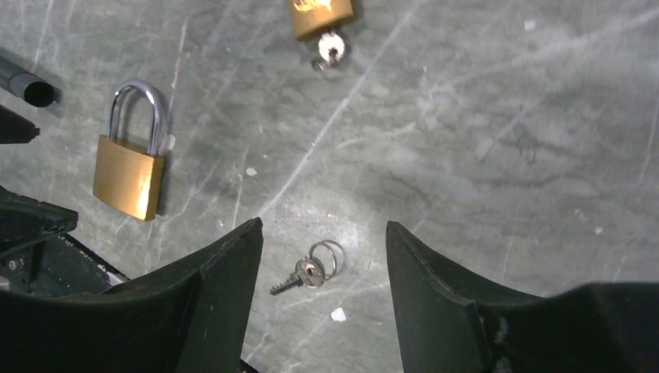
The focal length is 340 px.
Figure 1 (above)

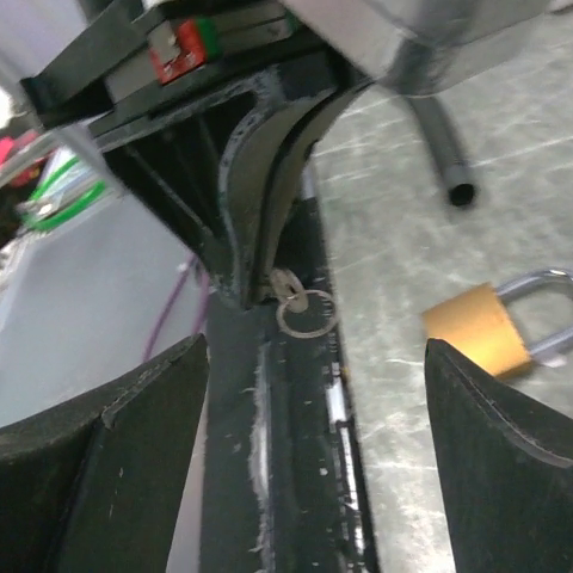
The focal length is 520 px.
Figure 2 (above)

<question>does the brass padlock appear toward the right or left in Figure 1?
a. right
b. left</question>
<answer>b</answer>
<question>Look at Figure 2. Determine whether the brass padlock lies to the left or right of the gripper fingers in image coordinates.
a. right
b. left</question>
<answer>a</answer>
